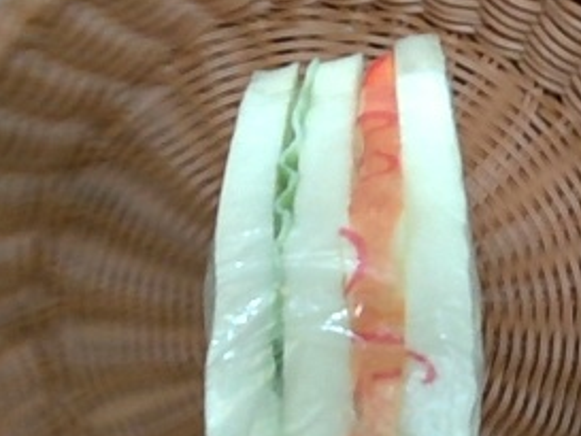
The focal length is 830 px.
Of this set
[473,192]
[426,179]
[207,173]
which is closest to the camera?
[426,179]

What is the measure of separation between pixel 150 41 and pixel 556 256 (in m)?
0.16

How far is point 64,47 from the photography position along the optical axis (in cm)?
27.8

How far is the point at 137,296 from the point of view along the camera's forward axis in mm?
314

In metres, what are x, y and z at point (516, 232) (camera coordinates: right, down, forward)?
(0.079, 0.005, 0.282)

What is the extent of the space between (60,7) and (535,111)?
157 mm

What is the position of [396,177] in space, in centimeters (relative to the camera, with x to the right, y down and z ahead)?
(2.0, -0.7, 15.2)

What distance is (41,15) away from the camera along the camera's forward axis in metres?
0.27

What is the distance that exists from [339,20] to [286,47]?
2.1 cm

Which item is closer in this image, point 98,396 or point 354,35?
point 354,35

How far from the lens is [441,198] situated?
0.488 ft

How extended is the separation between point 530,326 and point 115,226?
0.15 metres

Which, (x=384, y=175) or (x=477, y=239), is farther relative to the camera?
(x=477, y=239)

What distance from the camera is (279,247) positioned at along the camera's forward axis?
0.15 meters

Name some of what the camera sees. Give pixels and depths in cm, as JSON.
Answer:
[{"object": "sandwich", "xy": [347, 411], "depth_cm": 13.4}]

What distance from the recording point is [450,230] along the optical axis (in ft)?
0.48

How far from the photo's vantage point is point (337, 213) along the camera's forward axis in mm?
150

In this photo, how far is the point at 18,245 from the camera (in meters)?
0.31
